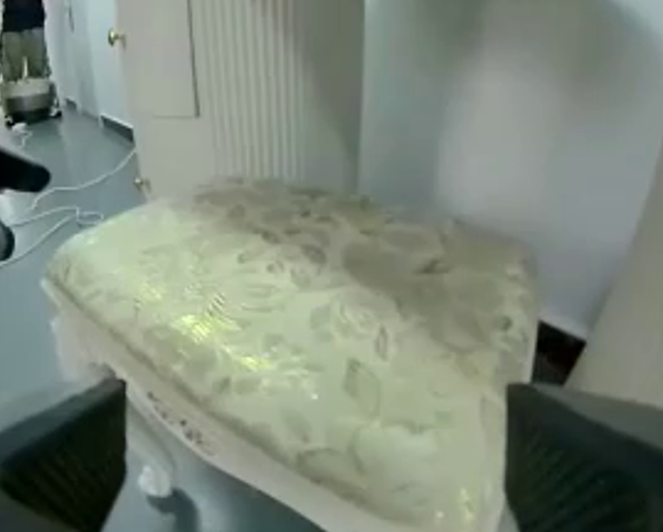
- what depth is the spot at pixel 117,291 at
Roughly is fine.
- 220 mm.
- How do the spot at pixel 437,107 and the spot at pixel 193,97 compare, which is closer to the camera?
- The spot at pixel 193,97.
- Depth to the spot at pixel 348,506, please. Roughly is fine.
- 147 mm.
